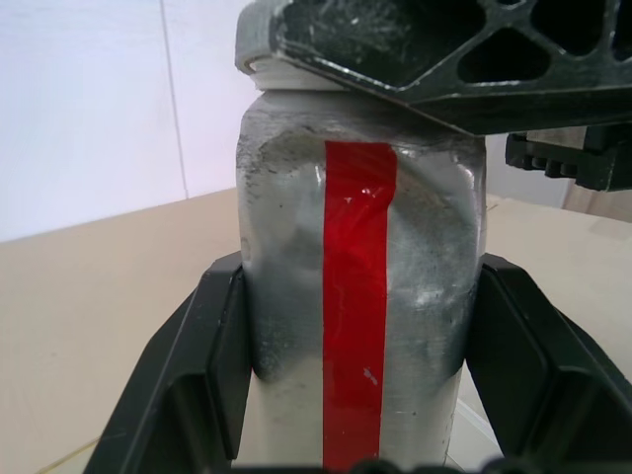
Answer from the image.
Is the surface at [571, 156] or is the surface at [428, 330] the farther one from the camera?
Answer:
surface at [571, 156]
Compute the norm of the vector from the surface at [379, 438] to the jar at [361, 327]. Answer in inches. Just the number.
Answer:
1.1
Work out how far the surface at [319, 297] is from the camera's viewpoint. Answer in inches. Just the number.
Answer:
2.8
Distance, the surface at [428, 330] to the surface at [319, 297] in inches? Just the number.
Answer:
0.8
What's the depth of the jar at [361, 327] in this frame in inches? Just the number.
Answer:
2.8
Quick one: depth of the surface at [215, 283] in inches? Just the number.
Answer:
3.0
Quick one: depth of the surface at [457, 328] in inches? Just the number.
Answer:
3.0
